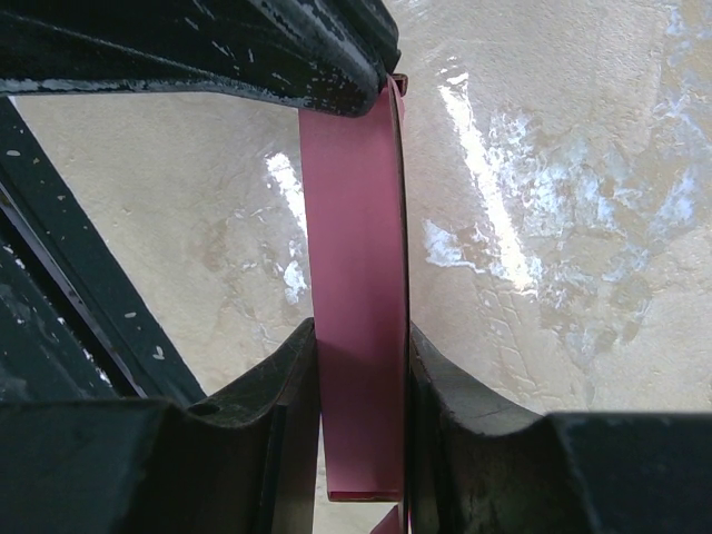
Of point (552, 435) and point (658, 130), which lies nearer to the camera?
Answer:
Point (552, 435)
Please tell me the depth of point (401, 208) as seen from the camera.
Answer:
Roughly 4.2 inches
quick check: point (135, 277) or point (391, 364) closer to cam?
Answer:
Point (391, 364)
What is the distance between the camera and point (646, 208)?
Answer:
Roughly 7.3 inches
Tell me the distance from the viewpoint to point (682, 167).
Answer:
Roughly 7.1 inches
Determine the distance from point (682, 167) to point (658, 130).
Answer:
Roughly 0.8 inches
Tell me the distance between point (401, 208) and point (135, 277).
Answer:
Roughly 6.1 inches
